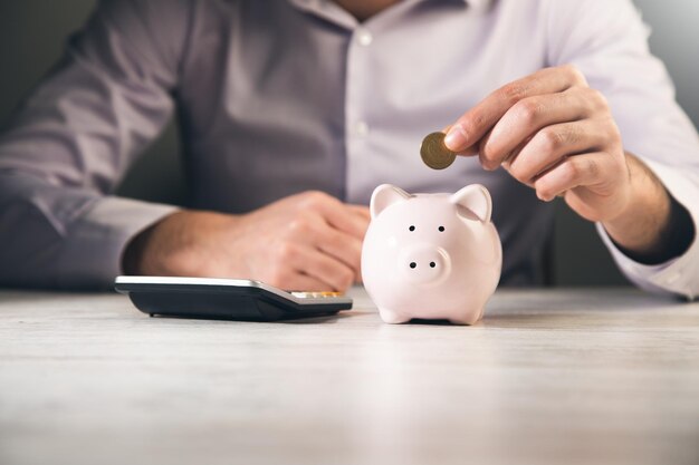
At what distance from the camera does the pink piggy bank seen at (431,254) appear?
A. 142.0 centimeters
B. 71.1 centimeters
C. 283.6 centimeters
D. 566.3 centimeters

B

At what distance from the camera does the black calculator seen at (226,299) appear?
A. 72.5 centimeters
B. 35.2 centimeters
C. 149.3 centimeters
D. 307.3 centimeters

A

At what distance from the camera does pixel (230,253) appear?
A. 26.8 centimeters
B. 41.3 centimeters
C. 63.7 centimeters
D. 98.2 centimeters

D

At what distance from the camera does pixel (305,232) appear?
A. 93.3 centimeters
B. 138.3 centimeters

A

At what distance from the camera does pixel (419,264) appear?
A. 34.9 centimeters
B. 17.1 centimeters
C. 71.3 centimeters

C

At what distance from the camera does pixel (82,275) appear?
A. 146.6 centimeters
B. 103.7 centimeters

B

